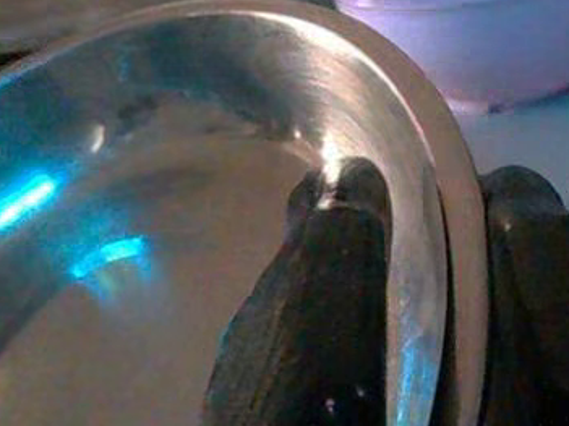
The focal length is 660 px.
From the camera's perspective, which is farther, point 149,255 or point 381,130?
point 149,255

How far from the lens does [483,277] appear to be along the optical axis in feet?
0.25

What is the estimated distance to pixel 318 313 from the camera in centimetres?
6.5

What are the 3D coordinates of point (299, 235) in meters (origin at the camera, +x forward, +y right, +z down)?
(0.078, 0.002, 0.003)

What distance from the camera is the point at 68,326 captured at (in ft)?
0.57

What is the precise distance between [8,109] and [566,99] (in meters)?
0.20

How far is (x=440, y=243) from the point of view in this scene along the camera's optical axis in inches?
3.32

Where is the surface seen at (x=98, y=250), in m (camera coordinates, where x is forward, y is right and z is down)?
(0.184, -0.049, 0.010)

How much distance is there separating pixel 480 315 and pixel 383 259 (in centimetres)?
1.3

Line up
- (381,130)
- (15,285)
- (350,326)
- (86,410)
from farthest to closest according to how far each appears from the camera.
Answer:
(15,285) → (86,410) → (381,130) → (350,326)

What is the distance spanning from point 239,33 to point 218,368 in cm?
9.8

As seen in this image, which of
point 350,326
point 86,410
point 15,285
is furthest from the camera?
point 15,285

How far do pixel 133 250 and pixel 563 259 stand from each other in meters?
0.13

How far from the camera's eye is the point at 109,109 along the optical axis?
178mm

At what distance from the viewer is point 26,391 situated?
166 mm

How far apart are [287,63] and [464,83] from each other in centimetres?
12.0

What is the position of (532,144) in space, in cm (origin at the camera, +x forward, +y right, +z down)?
(23.9, 9.4, -2.6)

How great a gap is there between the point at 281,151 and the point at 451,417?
9.7 centimetres

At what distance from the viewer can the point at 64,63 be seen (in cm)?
17.3

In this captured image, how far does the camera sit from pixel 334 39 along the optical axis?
0.411 feet

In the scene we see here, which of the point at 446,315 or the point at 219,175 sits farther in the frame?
the point at 219,175

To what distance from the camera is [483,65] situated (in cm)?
22.8
